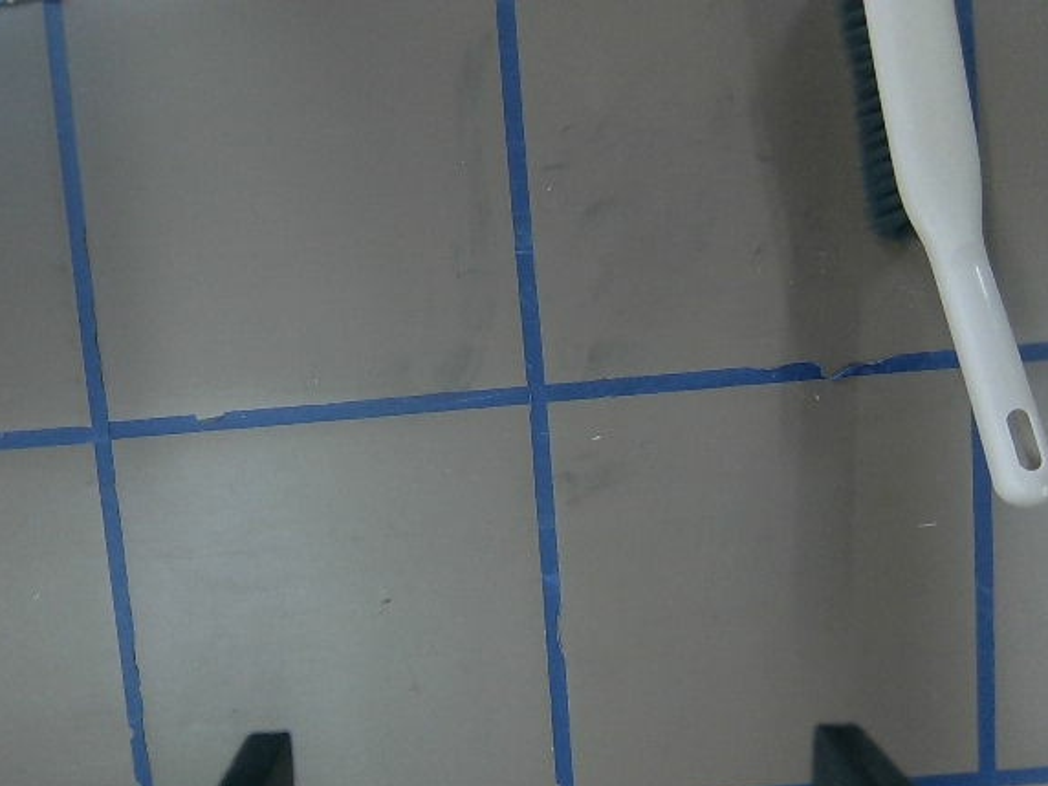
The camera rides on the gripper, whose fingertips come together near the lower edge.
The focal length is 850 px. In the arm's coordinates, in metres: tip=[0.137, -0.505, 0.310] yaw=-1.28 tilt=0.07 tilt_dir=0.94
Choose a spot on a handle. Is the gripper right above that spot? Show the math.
Handle: pixel (1014, 435)
Spot straight below the gripper: (533, 522)
Gap right in the image ≈ 0.214 m
Gap up in the image ≈ 0.049 m
Image right, in the arm's axes = (cos(yaw), sin(yaw)) = (cos(-1.28), sin(-1.28)) = (0.287, -0.958)
Image up, in the arm's axes = (-sin(yaw), cos(yaw)) = (0.958, 0.287)
Move = gap right × image right + gap up × image up = 0.214 × (0.287, -0.958) + 0.049 × (0.958, 0.287) = (0.108, -0.191) m
New position = tip + move = (0.137, -0.505) + (0.108, -0.191) = (0.245, -0.696) m
Length of the move = √(0.108² + (-0.191)²) = 0.219 m
Lined up (within 0.02 m)? 0.219 ≥ 0.02, so no
